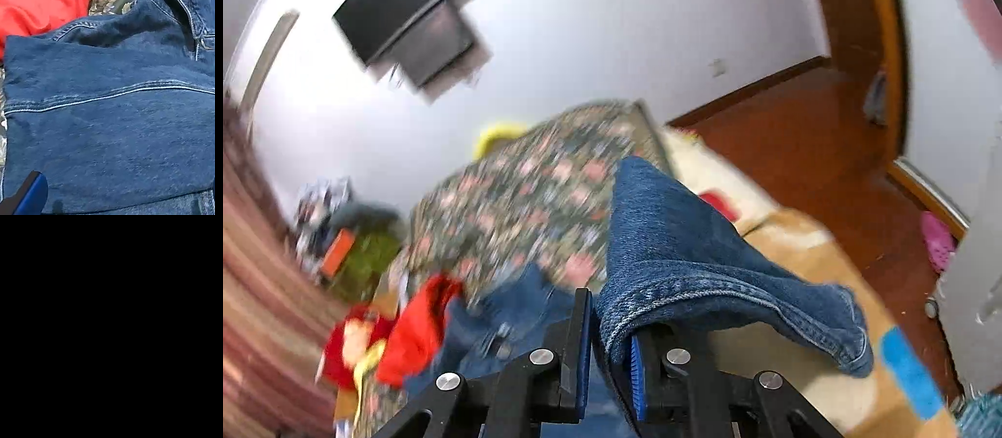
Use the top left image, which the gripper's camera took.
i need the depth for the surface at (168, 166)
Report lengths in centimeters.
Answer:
Roughly 16.1 centimeters.
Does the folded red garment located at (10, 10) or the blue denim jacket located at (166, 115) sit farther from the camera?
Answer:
The folded red garment lies farther out.
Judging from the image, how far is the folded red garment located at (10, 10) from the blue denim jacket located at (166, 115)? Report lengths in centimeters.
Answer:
Around 25.3 centimeters, point to point.
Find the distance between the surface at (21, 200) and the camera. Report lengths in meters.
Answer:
The depth is 0.087 meters.
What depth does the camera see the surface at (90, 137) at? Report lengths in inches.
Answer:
I'd say 7.2 inches.
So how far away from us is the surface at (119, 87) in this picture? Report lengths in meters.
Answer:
Somewhere near 0.225 meters.
